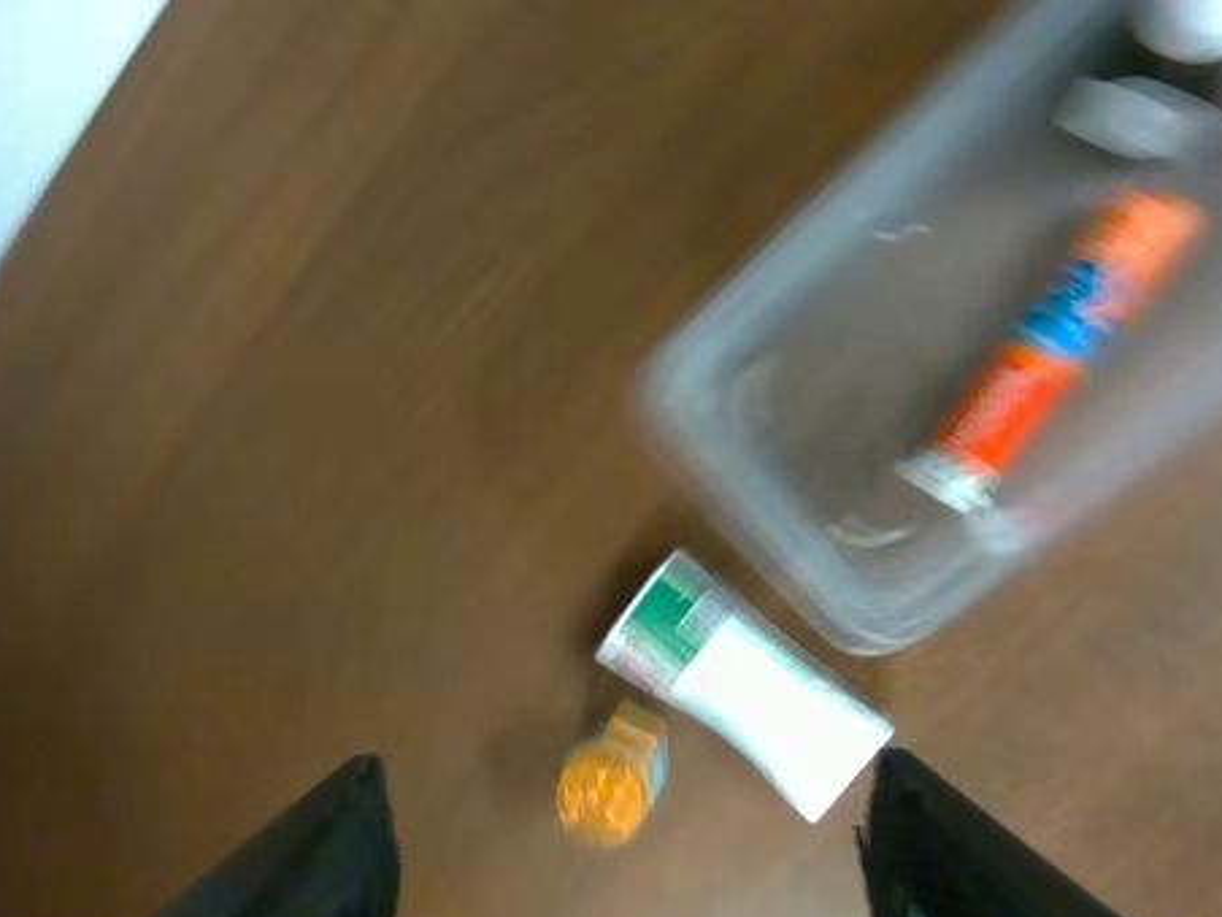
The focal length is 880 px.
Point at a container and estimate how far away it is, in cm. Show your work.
Pixel: (812, 374)
Endpoints: (961, 60), (1211, 423)
Size in pixels = sqrt((1211 - 961)^2 + (423 - 60)^2) = 441 px
Physical size: about 18.4 cm
Distance = focal length * physical size / size in pixels = 880 * 18.4 / 441 = 36.7 cm
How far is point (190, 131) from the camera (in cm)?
45.6
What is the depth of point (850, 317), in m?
0.387
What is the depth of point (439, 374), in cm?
43.4
